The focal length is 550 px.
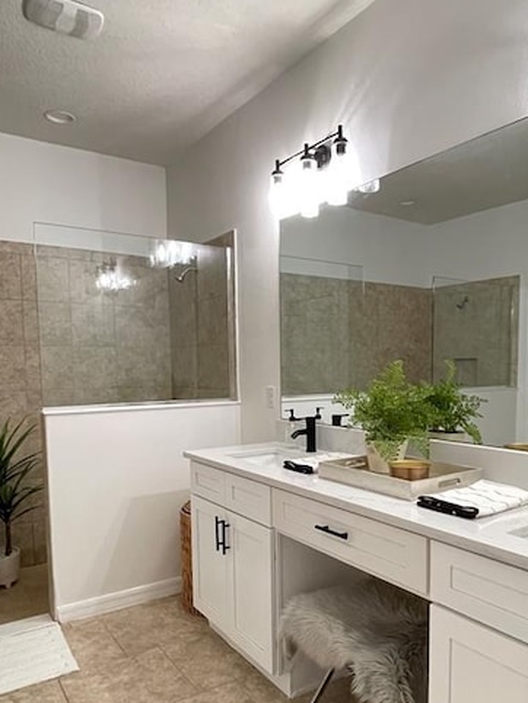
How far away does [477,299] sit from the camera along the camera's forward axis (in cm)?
185

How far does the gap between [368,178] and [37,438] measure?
2.53 meters

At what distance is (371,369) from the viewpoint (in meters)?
2.28

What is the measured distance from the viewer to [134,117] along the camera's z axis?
321 centimetres

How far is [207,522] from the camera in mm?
2353

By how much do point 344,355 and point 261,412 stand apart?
0.69 metres

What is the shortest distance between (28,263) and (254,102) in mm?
1662

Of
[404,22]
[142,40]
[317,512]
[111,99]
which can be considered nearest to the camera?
[317,512]

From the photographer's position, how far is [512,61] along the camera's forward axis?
1.70 metres

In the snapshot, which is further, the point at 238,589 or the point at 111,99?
the point at 111,99

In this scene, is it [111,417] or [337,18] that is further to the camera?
[111,417]

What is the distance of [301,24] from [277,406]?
167 centimetres

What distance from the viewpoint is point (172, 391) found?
327 cm

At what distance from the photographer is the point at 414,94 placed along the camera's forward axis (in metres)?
2.04

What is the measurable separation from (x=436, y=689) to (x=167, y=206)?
3416mm

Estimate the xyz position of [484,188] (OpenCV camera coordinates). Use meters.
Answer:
(0.73, -0.53, 1.82)

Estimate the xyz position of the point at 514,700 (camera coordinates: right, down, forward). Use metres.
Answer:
(0.54, 0.75, 1.06)

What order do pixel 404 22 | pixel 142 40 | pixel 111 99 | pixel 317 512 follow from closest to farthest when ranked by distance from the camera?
pixel 317 512
pixel 404 22
pixel 142 40
pixel 111 99

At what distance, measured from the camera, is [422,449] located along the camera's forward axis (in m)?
1.91

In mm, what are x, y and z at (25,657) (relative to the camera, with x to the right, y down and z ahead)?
(-1032, 1338, 2330)

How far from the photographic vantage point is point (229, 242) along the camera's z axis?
10.4 feet

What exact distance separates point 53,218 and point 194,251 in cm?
92

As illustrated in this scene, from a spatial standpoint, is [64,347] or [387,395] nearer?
[387,395]
